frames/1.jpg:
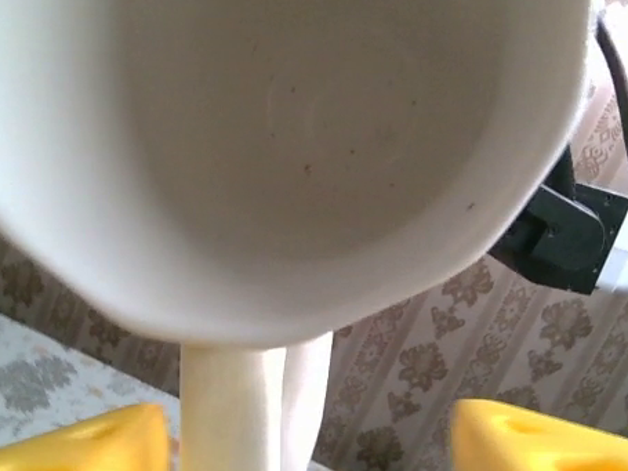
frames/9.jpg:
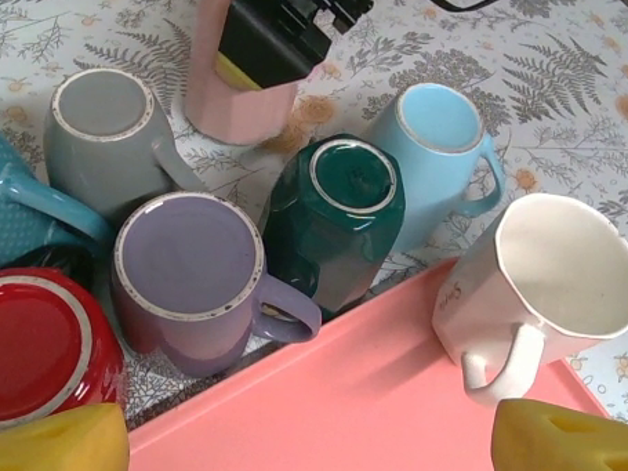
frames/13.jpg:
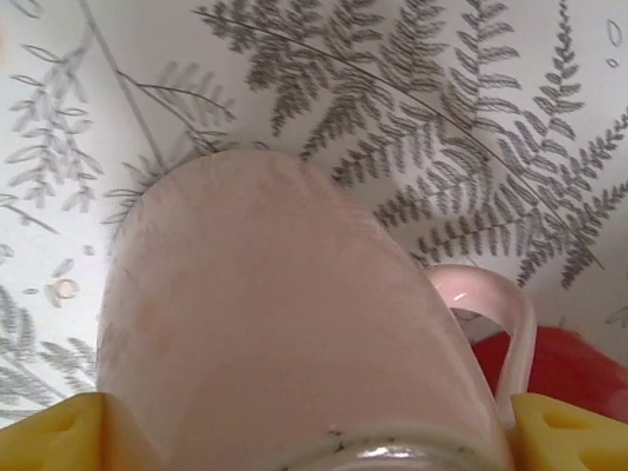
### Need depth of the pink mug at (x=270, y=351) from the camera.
Approx. 7.4 centimetres.

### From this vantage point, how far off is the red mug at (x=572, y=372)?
Approx. 17.2 centimetres.

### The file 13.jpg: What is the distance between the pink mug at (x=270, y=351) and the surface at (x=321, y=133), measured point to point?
Approx. 10.0 centimetres.

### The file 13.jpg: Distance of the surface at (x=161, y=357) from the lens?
Approx. 8.2 centimetres.

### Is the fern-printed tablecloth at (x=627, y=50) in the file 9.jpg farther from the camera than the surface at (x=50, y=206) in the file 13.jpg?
Yes.

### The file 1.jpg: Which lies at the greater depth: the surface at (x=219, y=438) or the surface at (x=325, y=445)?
The surface at (x=325, y=445).

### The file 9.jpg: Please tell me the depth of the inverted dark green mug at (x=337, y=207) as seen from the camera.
Approx. 26.8 centimetres.

